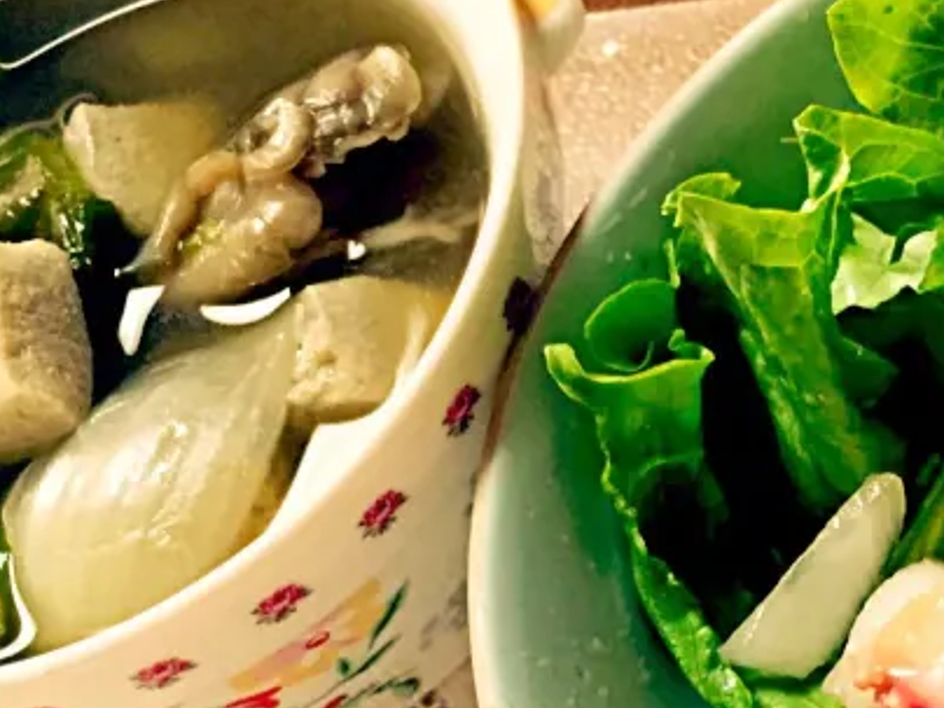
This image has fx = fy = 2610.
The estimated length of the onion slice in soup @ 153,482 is 4.5 centimetres.
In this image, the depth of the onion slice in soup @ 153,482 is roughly 30.2 centimetres.
